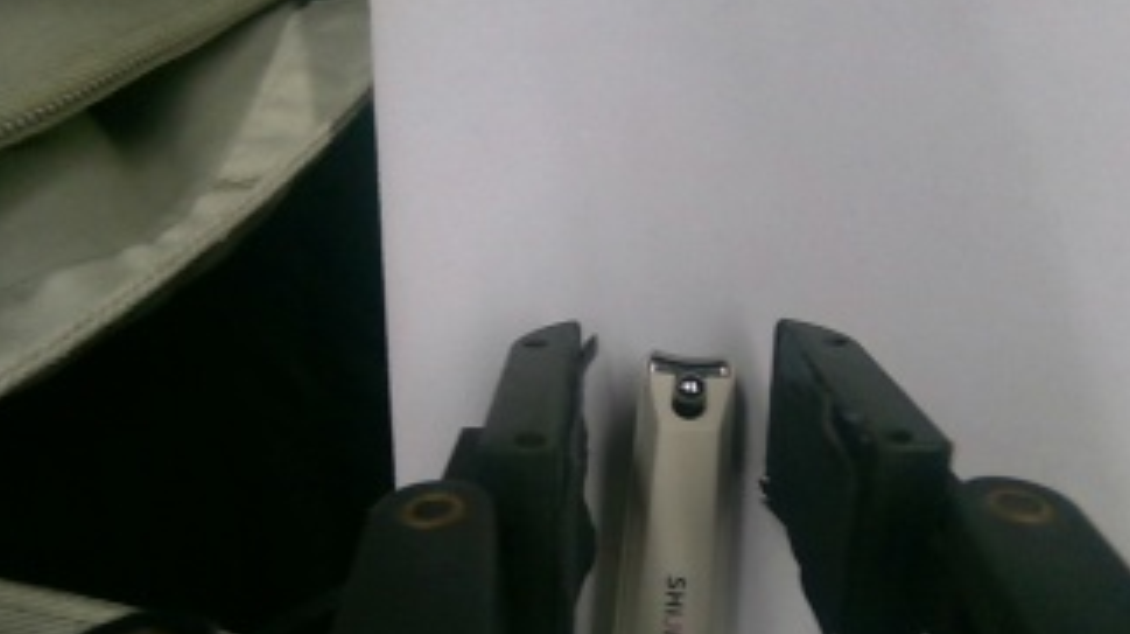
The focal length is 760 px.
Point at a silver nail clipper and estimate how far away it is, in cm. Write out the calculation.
Position in the image: (676, 530)
Edge pixels: (621, 554), (726, 559)
Span in pixels = sqrt((726 - 621)^2 + (559 - 554)^2) = 105 px
True span ≈ 1.2 cm
Depth = focal length * true span / span in pixels = 760 * 1.2 / 105 = 8.7 cm
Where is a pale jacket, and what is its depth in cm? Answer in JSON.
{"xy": [82, 141], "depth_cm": 17.5}
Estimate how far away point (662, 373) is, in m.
0.089
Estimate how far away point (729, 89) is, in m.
0.123
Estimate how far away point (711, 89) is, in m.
0.123
